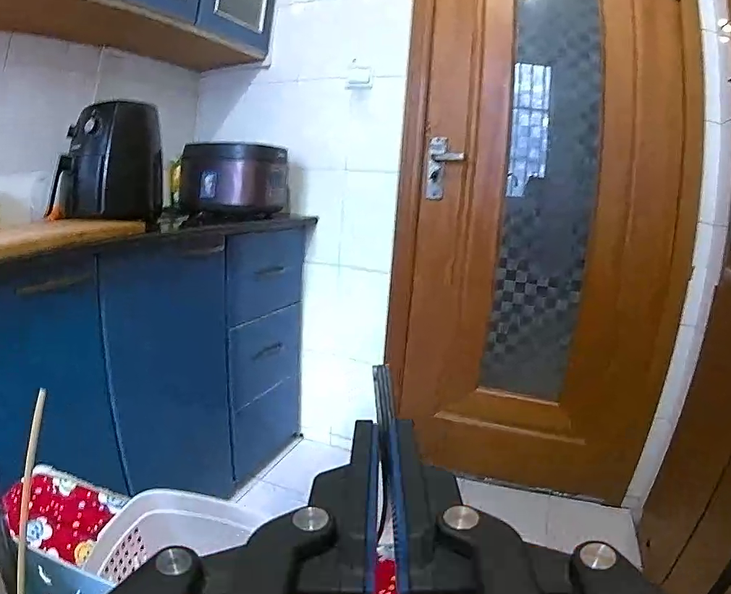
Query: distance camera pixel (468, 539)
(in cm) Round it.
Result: Around 7 centimeters.
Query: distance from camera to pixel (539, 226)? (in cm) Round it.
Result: Approximately 115 centimeters.
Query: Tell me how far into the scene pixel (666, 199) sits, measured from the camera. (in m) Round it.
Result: Looks like 0.99 meters.
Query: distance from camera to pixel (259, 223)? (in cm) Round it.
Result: The camera is 111 centimeters from pixel (259, 223).
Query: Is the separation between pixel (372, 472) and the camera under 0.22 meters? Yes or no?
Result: yes
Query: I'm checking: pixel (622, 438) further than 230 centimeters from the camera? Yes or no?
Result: no
